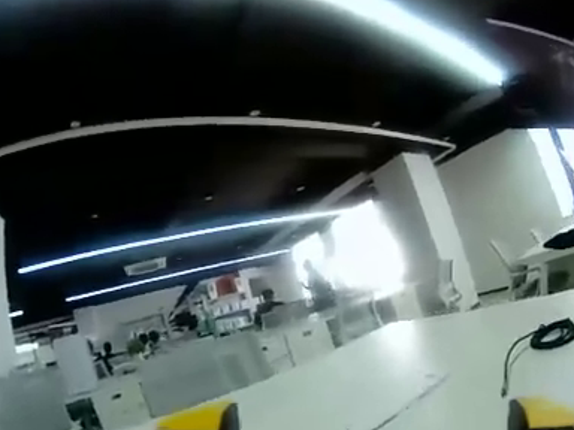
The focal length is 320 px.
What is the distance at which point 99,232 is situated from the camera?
13.839 ft

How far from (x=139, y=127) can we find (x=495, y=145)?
16.196 feet

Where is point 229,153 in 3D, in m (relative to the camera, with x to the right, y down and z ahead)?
(-0.711, -0.746, 3.725)

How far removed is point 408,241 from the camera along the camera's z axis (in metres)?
4.545

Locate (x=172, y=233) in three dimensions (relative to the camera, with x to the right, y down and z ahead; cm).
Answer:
(-196.6, 25.6, 514.0)

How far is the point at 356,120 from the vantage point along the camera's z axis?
12.358 ft

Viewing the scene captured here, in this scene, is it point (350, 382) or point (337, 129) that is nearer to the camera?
point (350, 382)

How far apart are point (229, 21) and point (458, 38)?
216.1 cm

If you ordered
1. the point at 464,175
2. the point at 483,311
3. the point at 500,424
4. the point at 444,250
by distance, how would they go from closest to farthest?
the point at 500,424 < the point at 483,311 < the point at 444,250 < the point at 464,175

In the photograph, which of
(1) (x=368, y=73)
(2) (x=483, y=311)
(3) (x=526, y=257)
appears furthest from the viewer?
(1) (x=368, y=73)

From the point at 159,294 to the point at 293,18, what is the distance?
532.7 centimetres

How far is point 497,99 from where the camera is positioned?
3634 millimetres

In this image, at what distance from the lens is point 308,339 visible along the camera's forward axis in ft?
8.073

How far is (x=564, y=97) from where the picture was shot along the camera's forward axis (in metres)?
0.672

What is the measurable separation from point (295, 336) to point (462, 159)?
4.225 m

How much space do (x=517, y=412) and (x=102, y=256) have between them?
5.952 metres

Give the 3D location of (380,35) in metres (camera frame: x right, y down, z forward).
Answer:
(0.732, -1.686, 2.477)

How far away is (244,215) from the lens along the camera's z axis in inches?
216.47

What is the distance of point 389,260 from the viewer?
5.196 metres

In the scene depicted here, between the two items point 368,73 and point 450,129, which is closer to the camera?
point 368,73

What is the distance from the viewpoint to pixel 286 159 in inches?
166.63

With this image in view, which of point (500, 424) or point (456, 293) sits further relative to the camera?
point (456, 293)

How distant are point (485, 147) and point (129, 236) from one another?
597.3 cm
